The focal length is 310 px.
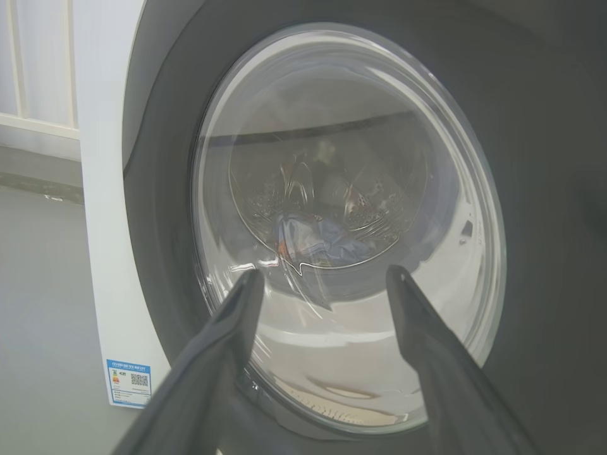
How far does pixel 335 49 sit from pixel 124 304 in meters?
0.426

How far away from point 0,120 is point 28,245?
473 millimetres

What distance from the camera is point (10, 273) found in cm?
80.6

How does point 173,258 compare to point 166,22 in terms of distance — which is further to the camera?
point 173,258

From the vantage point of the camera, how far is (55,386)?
0.579m

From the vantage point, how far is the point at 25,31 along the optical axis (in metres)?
0.907

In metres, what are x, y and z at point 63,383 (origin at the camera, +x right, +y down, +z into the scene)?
(-0.436, 0.284, 0.587)

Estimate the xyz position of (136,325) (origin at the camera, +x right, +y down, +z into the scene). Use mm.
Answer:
(-240, 142, 467)

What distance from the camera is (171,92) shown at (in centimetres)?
29.8

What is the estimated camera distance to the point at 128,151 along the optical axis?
0.326m

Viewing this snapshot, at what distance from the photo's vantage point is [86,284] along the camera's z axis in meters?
0.822

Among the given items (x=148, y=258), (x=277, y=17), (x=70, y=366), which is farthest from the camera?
(x=70, y=366)

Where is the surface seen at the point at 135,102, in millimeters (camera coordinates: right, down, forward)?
(-160, -119, 302)

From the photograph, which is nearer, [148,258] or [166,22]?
[166,22]

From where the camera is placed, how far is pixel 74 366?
0.620 m

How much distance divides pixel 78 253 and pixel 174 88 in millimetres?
837

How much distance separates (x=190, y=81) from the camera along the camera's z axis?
0.967ft

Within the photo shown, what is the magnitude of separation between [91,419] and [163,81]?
0.567 meters

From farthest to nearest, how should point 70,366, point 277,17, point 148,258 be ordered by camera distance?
point 70,366 > point 148,258 > point 277,17

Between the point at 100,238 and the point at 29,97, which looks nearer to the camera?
the point at 100,238

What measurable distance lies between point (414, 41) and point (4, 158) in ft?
4.714

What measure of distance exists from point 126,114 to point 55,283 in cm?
71.6

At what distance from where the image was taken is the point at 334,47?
0.953 feet
